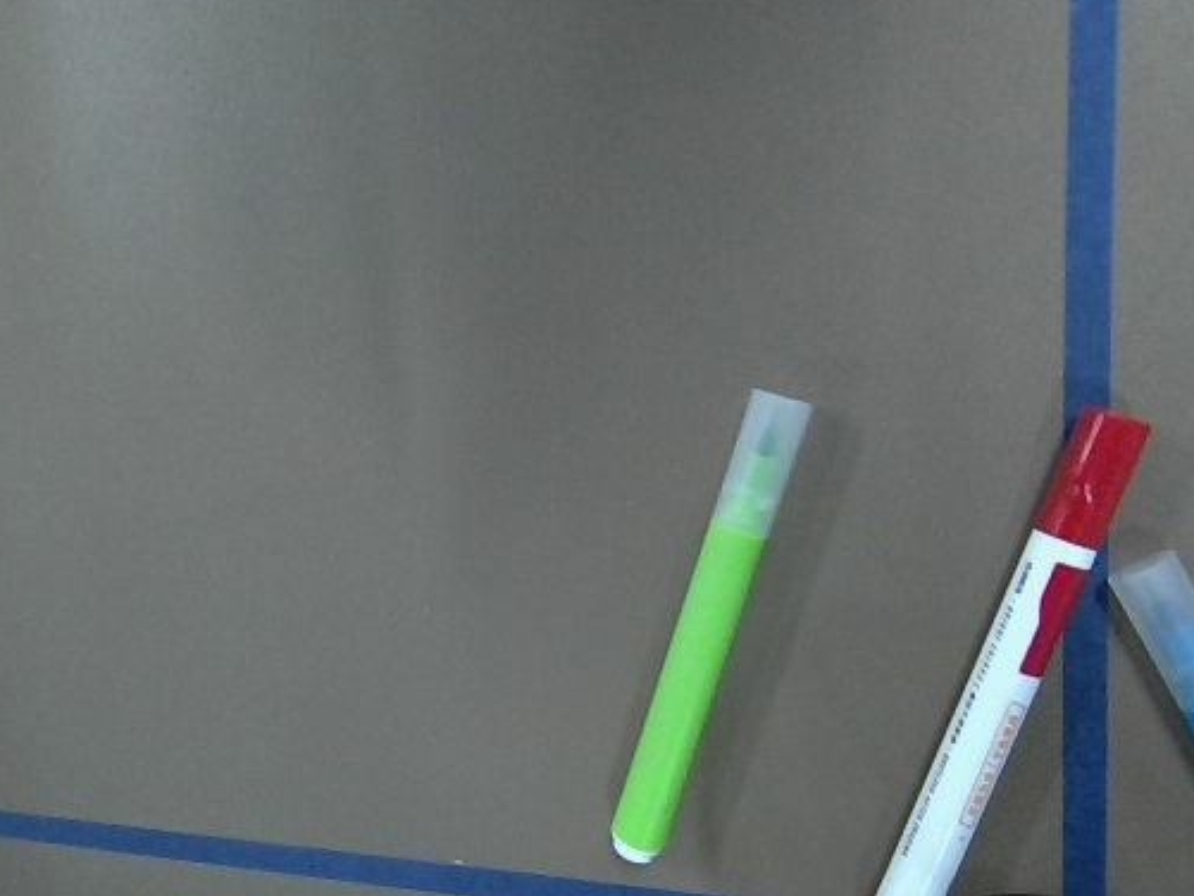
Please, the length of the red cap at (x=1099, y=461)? about 0.030 m
